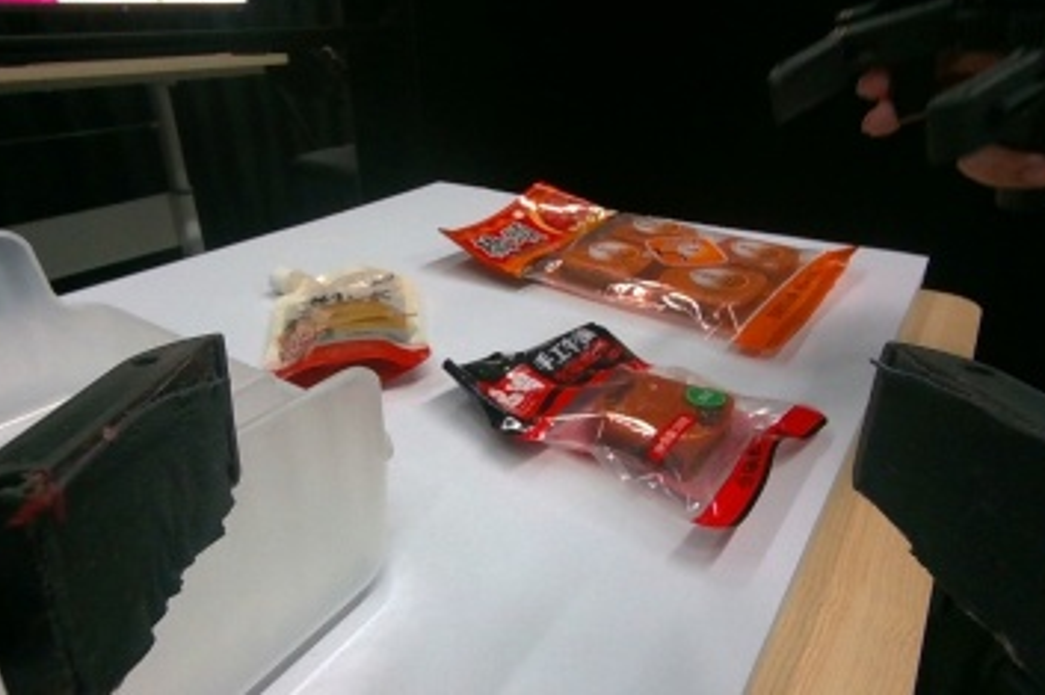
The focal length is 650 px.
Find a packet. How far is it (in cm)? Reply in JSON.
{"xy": [679, 436], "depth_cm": 26.3}
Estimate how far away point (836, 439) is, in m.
0.295
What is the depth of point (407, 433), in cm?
30.6
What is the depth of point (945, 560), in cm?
7.9
